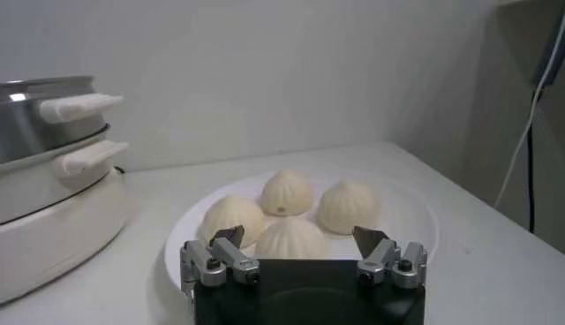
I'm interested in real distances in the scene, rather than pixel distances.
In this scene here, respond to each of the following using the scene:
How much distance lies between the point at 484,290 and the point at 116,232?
429mm

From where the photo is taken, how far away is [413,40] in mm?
630

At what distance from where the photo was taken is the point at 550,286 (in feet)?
0.867

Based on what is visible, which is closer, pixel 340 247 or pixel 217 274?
pixel 217 274

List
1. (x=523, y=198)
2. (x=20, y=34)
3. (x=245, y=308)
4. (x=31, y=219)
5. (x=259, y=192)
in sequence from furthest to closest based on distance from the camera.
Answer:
(x=523, y=198) > (x=20, y=34) > (x=259, y=192) > (x=31, y=219) > (x=245, y=308)

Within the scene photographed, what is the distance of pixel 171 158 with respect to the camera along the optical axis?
2.226 feet

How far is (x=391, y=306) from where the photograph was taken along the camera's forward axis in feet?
0.434

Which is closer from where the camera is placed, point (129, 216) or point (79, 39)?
point (129, 216)

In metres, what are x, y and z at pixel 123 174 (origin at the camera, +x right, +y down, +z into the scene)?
(-0.372, 0.019, 0.666)

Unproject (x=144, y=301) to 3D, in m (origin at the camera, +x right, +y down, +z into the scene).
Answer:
(-0.146, 0.139, 0.299)

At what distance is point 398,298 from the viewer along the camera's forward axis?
5.41 inches

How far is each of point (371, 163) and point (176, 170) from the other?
0.433 metres

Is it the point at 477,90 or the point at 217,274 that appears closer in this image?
the point at 217,274

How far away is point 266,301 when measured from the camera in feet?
0.438

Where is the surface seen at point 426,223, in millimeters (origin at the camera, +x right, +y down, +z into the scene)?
(161, 66, 332)

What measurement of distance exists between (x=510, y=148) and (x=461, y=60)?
272 millimetres

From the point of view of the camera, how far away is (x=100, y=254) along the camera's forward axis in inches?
14.87

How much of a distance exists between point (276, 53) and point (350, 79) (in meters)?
0.171

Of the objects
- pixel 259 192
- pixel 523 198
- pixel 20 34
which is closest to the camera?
pixel 259 192

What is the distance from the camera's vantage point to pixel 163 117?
652 mm

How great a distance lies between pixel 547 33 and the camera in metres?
0.646

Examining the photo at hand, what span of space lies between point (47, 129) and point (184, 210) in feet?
0.733

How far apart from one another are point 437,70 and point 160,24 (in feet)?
1.991
